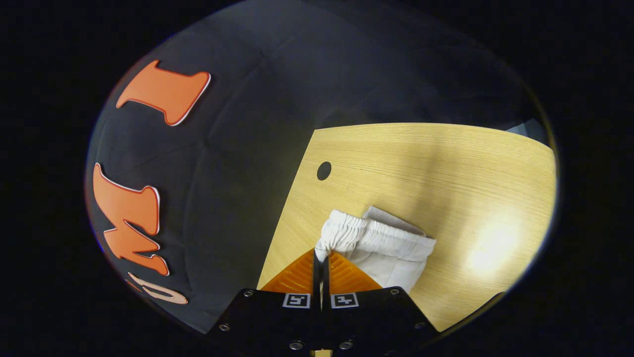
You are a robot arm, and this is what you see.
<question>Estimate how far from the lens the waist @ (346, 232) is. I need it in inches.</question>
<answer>5.8</answer>
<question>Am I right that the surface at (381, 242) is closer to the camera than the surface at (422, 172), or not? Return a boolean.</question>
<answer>true</answer>
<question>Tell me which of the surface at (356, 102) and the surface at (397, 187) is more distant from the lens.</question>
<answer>surface at (356, 102)</answer>
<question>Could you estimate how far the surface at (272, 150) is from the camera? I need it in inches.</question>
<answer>16.9</answer>
